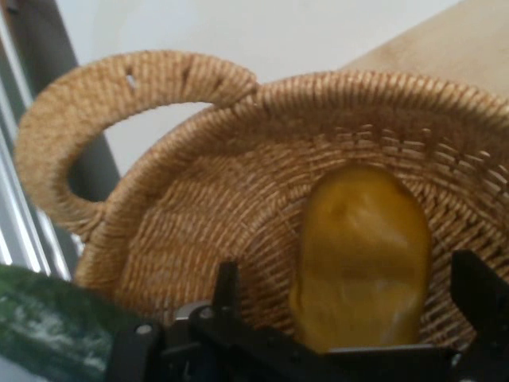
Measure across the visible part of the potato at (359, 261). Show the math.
True size ≈ 5.4 cm
Opposite edges: (300, 251), (430, 274)
Apparent size = √((430 - 300)² + (274 - 251)²) = 132 px
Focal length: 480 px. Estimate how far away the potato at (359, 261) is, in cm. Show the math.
Distance = focal length × true size / apparent size = 480 × 5.4 / 132 = 19.6 cm
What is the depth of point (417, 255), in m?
0.19
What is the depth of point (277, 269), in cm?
26.1
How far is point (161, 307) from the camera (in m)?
0.27
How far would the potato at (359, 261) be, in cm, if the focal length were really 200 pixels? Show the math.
Distance = focal length × true size / apparent size = 200 × 5.4 / 132 = 8.2 cm
